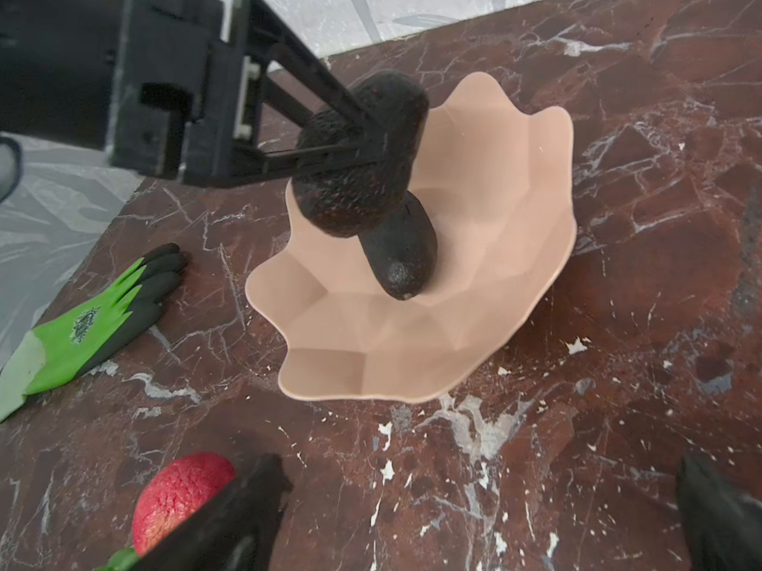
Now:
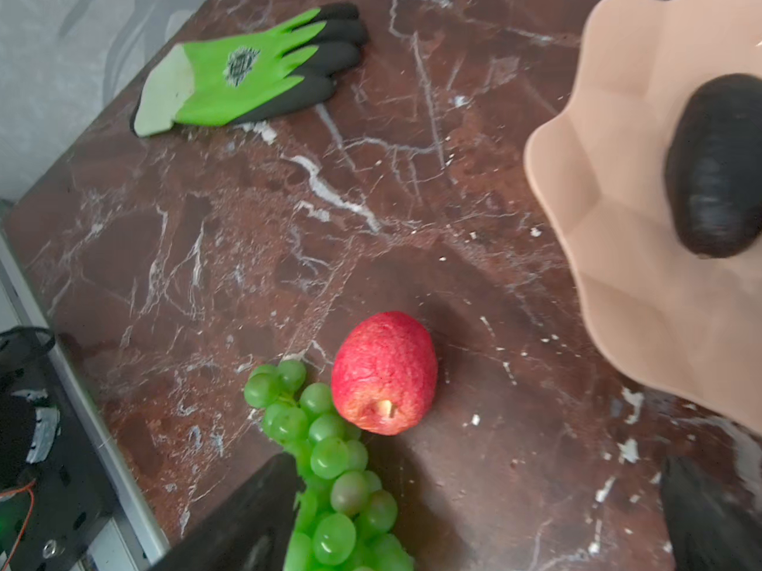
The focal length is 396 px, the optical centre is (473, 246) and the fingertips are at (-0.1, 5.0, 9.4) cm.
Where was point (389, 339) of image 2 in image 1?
[172, 473]
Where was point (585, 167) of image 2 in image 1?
[308, 280]
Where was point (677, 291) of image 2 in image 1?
[386, 331]
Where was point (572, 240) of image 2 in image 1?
[288, 332]
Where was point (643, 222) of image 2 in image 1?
[364, 298]
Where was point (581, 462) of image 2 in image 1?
[357, 501]
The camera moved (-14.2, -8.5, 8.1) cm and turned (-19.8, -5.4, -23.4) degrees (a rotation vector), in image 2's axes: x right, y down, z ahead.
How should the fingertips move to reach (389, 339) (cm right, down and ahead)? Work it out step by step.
Same point in image 1: (172, 473)
Lens distortion: small
Corrected for the turn = (172, 473) rotated by (19.8, 5.4, 23.4) degrees = (215, 203)
Disparity in x = 215 − 389 = -174 px
Pixels from centre = 215 − 473 = -258 px
Depth = (focal length × move right − pixels from centre × move ahead) / disparity = (396 × (-14.2) − (-258) × 8.1) / (-174) = (-5623.2 − (-2089.8)) / (-174) = -3533.4 / (-174) = 20.3 cm
Right of the camera ≈ -4.3 cm
Down from the camera ≈ 4.4 cm
From the fingertips = (right, down, depth) − fingertips = (-4.3, 4.4, 20.3) − (-0.1, 5.0, 9.4) = (-4.2, -0.6, 10.9) cm
If I closed now, would that point be between the fingertips? no
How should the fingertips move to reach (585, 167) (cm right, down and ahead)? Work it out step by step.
Same point in image 1: (308, 280)
Lens distortion: small
Corrected for the turn = (308, 280) rotated by (19.8, 5.4, 23.4) degrees = (370, 82)
Disparity in x = 370 − 585 = -215 px
Pixels from centre = 370 − 473 = -103 px
Depth = (focal length × move right − pixels from centre × move ahead) / disparity = (396 × (-14.2) − (-103) × 8.1) / (-215) = (-5623.2 − (-834.3)) / (-215) = -4788.9 / (-215) = 22.3 cm
Right of the camera ≈ 6.3 cm
Down from the camera ≈ -4.2 cm
From the fingertips = (right, down, depth) − fingertips = (6.3, -4.2, 22.3) − (-0.1, 5.0, 9.4) = (6.4, -9.2, 12.9) cm
If I closed now, would that point be between the fingertips? no
